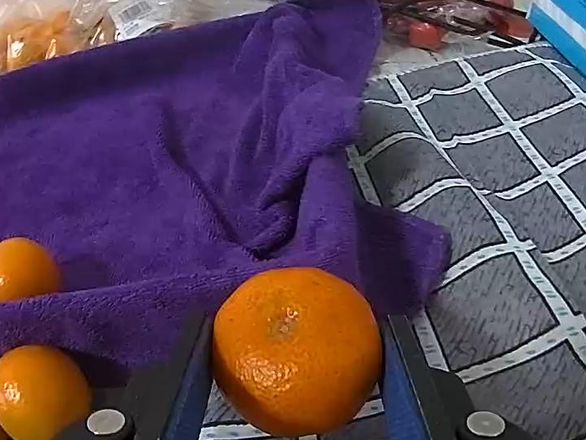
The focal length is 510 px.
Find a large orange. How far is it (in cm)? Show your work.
Pixel: (297, 338)
Edge pixels: (212, 352), (381, 352)
Apparent size = 381 - 212 = 169 px
Actual size: about 3.7 cm
Distance = focal length * actual size / apparent size = 510 * 3.7 / 169 = 11.2 cm
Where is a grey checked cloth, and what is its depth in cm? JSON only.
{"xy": [570, 217], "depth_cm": 17.6}
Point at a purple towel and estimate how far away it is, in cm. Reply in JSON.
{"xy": [174, 165], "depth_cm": 23.2}
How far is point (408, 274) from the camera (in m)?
0.168
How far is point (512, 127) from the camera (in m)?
0.226
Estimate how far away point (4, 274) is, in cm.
15.9
